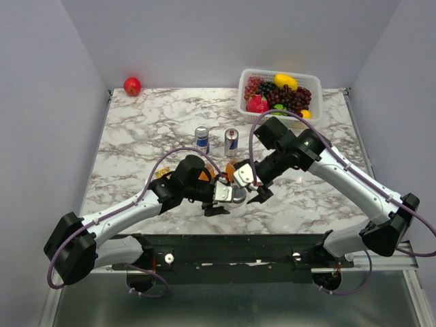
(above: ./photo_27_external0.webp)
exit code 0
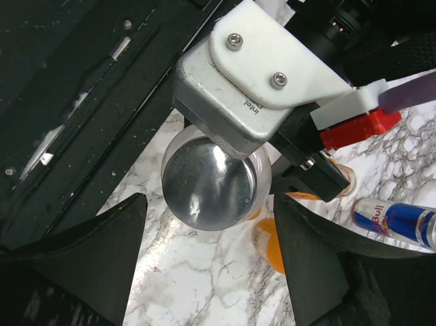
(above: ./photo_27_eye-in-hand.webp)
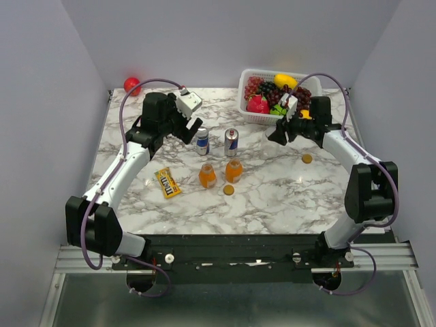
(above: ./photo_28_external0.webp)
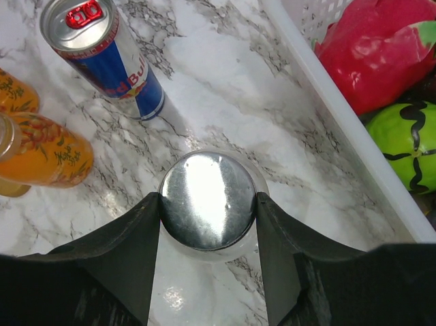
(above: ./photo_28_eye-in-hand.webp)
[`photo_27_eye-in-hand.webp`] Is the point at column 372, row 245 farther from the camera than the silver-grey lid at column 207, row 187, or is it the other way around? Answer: The silver-grey lid at column 207, row 187.
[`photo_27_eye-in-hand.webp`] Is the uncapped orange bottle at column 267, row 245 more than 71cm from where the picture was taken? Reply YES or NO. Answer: NO.
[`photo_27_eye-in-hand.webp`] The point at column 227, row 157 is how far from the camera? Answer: 14.7cm.
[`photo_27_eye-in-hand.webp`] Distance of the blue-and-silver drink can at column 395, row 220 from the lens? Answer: 35.5cm.
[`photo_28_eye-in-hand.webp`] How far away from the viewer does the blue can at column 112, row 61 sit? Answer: 19.4cm.
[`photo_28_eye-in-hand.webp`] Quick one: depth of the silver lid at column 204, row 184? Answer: 13.8cm.
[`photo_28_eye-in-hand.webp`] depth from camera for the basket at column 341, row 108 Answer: 18.3cm.
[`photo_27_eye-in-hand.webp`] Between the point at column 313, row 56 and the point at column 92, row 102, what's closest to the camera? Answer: The point at column 313, row 56.
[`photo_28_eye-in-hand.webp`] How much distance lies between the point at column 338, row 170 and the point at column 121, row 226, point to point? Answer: 24.3cm.
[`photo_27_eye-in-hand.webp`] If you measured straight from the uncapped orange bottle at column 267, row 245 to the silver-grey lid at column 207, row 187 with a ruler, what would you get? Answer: 22.9cm.
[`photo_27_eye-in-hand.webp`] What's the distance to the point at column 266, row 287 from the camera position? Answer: 40.5cm.
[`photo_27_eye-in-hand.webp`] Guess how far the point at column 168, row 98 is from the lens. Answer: 37.7cm.
